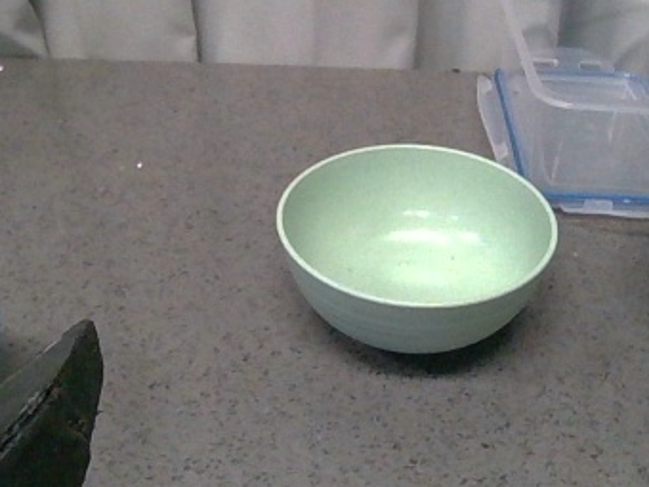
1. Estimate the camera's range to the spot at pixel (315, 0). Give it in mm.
627
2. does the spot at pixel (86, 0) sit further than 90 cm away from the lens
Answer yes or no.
no
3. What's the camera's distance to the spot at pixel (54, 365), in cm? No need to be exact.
9
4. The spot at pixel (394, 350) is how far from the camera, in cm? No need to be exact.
35
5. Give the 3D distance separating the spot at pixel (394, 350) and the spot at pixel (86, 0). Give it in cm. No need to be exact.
46
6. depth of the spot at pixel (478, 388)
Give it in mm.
356
